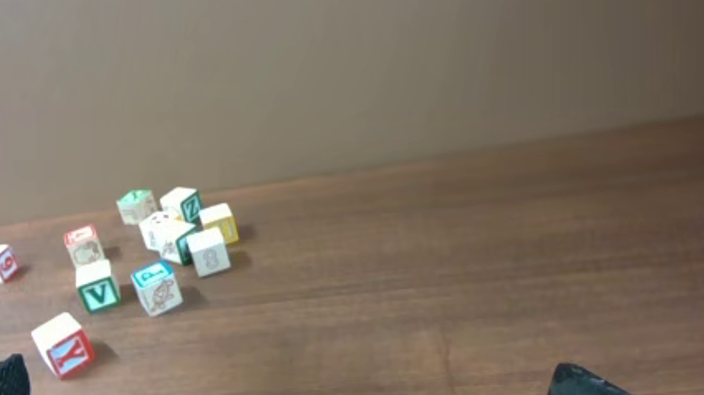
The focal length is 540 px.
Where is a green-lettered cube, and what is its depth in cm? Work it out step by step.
Location: (96, 281)
Opposite edges: (90, 265), (104, 307)
Size in pixels = sqrt((104 - 90)**2 + (307 - 265)**2) = 44 px
True size ~ 3.9 cm
Distance = focal length * true size / size in pixels = 540 * 3.9 / 44 = 47.9 cm
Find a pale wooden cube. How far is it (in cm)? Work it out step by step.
Location: (154, 283)
Opposite edges: (149, 267), (166, 311)
Size in pixels = sqrt((166 - 149)**2 + (311 - 267)**2) = 47 px
True size ~ 3.9 cm
Distance = focal length * true size / size in pixels = 540 * 3.9 / 47 = 44.8 cm
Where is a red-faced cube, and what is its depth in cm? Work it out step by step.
Location: (58, 336)
Opposite edges: (49, 320), (78, 370)
Size in pixels = sqrt((78 - 49)**2 + (370 - 320)**2) = 58 px
True size ~ 4.3 cm
Distance = focal length * true size / size in pixels = 540 * 4.3 / 58 = 40.0 cm
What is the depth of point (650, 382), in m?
0.293
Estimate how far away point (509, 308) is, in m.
0.369
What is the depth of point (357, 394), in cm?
32.6
